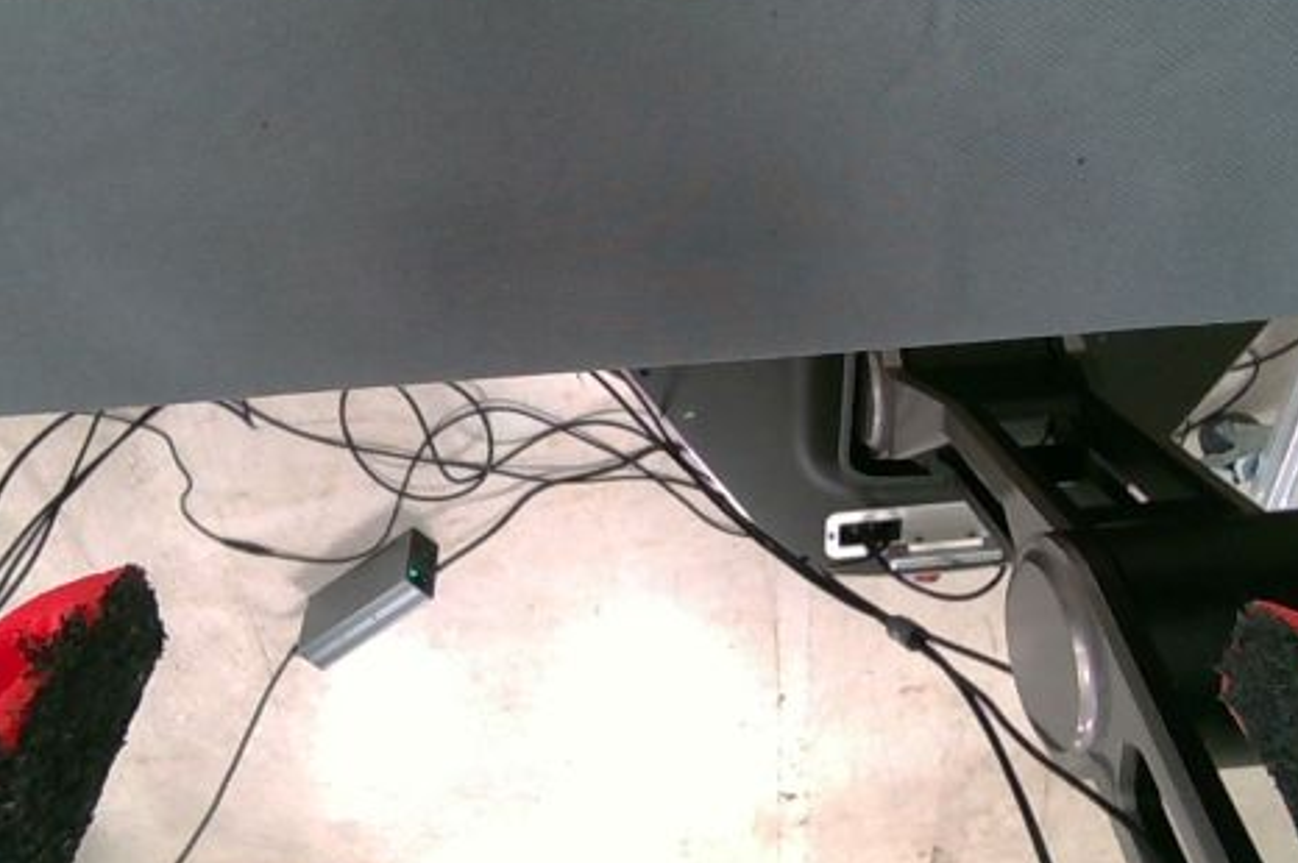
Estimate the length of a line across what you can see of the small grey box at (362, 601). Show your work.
Physical span ≈ 22.5 cm
Opposite edges: (298, 645), (435, 553)
Apparent span = √((435 - 298)² + (645 - 553)²) = 165 px
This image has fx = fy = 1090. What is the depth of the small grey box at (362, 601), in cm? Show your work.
Depth = focal length × physical span / apparent span = 1090 × 22.5 / 165 = 148.6 cm
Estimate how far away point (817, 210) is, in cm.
21.7
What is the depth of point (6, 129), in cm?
20.2
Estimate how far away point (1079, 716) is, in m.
0.513
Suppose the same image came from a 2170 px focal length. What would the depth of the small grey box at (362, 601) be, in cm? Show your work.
Depth = focal length × physical span / apparent span = 2170 × 22.5 / 165 = 295.9 cm
